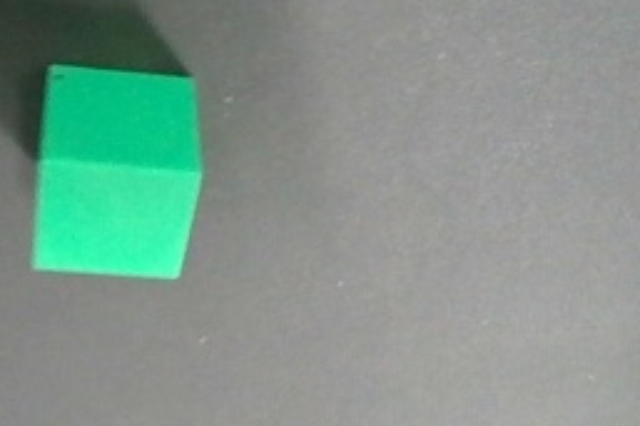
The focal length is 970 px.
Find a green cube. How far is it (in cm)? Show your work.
Location: (120, 130)
Endpoints: (112, 273), (128, 72)
Apparent size = sqrt((128 - 112)^2 + (273 - 72)^2) = 202 px
Physical size: about 4.8 cm
Distance = focal length * physical size / apparent size = 970 * 4.8 / 202 = 23.0 cm
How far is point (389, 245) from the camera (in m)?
0.279
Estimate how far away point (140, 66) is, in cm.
23.2
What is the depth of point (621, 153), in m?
0.259
